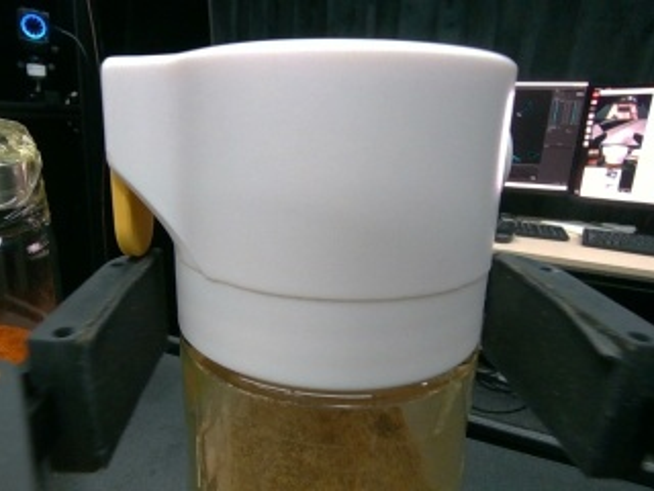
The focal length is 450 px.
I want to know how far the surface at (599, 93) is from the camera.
Approximately 5.9 feet.
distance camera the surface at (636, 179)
Roughly 5.8 feet.
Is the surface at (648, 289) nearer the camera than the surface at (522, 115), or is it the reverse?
The surface at (648, 289) is in front.
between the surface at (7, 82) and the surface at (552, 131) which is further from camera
The more distant is the surface at (552, 131).
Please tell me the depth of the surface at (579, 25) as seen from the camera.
I'd estimate 6.5 feet.
